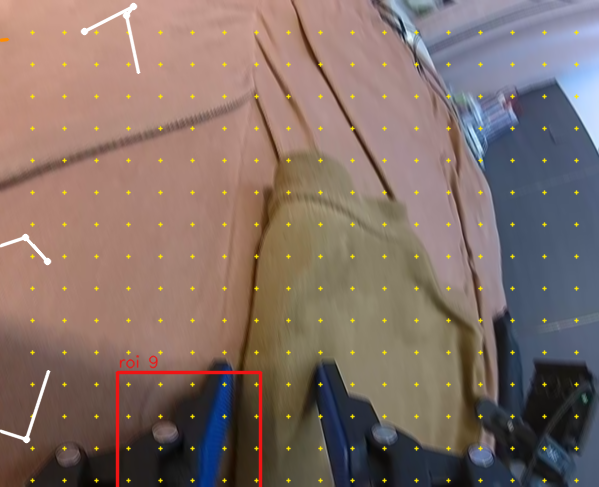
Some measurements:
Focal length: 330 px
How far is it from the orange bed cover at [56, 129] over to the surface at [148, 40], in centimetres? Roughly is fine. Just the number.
7
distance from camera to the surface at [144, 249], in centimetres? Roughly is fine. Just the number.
10
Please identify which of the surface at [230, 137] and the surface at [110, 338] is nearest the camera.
surface at [110, 338]
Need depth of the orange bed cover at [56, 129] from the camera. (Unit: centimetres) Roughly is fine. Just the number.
8
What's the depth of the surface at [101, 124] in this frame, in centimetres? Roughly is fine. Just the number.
9
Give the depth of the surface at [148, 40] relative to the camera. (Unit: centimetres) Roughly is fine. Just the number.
12
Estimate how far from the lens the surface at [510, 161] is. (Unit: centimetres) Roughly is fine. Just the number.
146
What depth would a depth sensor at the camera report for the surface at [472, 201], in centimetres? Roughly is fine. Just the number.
52
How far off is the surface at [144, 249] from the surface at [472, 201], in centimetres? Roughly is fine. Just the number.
56
